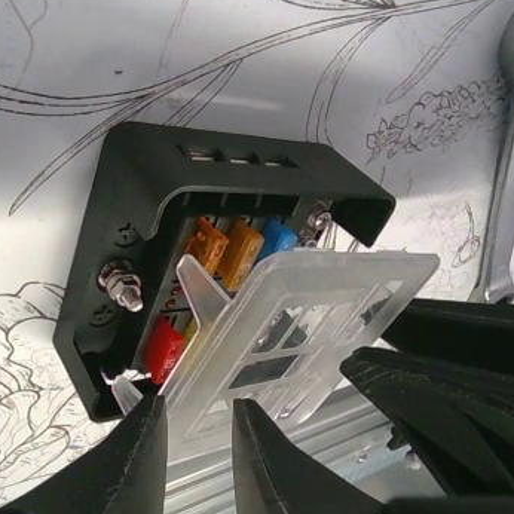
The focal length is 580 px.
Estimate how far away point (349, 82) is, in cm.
18.2
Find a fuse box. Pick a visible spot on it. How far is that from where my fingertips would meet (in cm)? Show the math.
Where the fingertips would meet: at (181, 408), depth ≈ 15.0 cm
Fuse box: at (199, 208), depth ≈ 15.3 cm
Ahead = object depth - fingertip depth = 15.3 - 15.0 = 0.3 cm
Right of the fingertips ≈ 0.5 cm
Down from the fingertips ≈ -5.2 cm
Total distance = sqrt(ahead^2 + right^2 + down^2) = sqrt(0.3^2 + 0.5^2 + (-5.2)^2) = 5.2 cm
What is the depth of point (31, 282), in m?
0.173
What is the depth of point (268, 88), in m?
0.167
